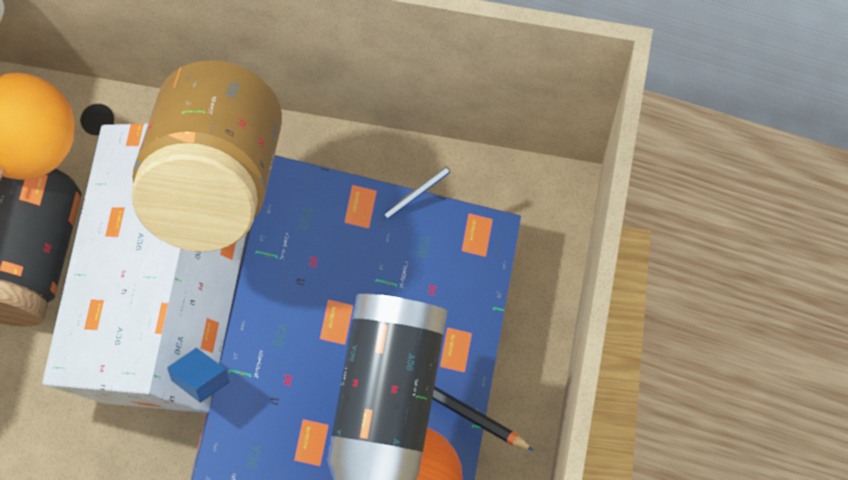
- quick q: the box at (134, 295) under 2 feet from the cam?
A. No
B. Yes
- A. No
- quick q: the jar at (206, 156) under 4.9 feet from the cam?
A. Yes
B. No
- A. Yes
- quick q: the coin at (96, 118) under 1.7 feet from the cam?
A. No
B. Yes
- A. No
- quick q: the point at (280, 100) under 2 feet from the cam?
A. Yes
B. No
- B. No
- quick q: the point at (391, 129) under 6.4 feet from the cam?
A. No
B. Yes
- B. Yes
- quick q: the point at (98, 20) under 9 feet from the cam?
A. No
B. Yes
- B. Yes
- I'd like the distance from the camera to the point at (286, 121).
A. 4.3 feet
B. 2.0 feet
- A. 4.3 feet
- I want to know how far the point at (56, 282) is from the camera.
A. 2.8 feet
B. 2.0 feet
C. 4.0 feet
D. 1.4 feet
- C. 4.0 feet
